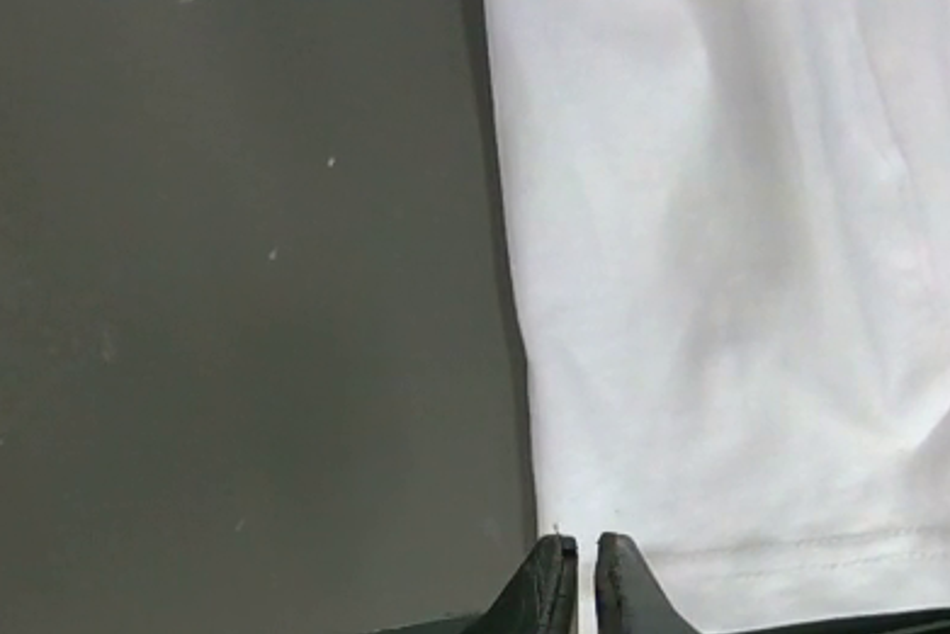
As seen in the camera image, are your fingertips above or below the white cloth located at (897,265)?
below
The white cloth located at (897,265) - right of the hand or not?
yes
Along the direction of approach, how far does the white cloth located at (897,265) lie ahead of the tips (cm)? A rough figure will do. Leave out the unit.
9
